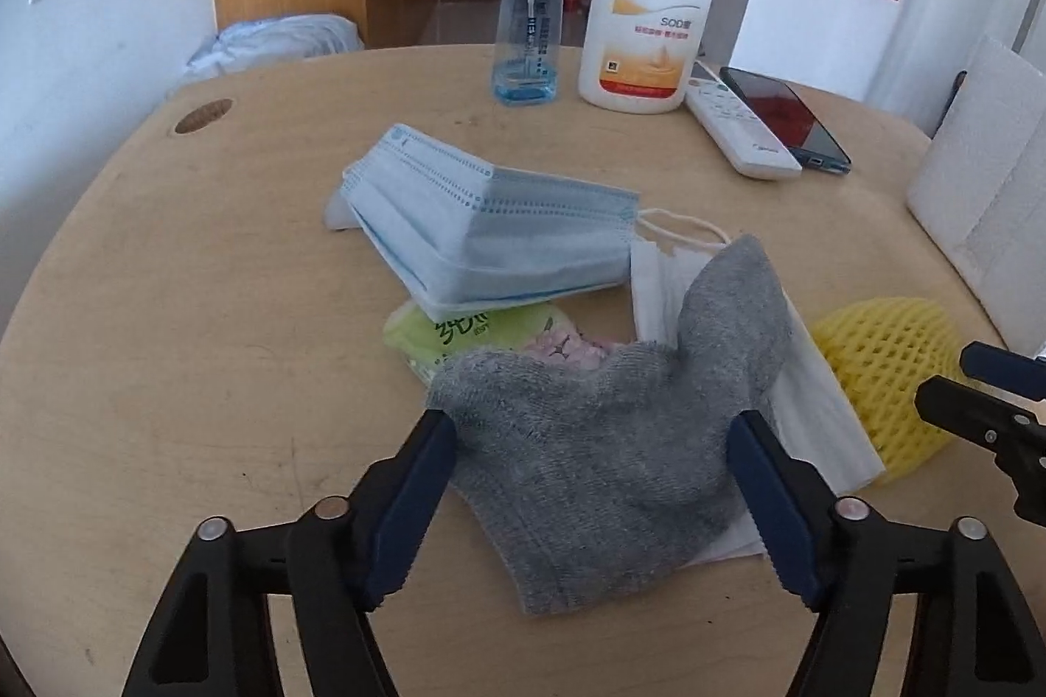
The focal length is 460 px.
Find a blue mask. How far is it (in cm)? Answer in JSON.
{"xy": [485, 233], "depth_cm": 12.9}
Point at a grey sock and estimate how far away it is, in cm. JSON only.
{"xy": [625, 410], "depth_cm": 12.2}
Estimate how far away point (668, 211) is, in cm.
23.2
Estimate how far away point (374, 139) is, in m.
0.241
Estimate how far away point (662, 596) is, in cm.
11.0
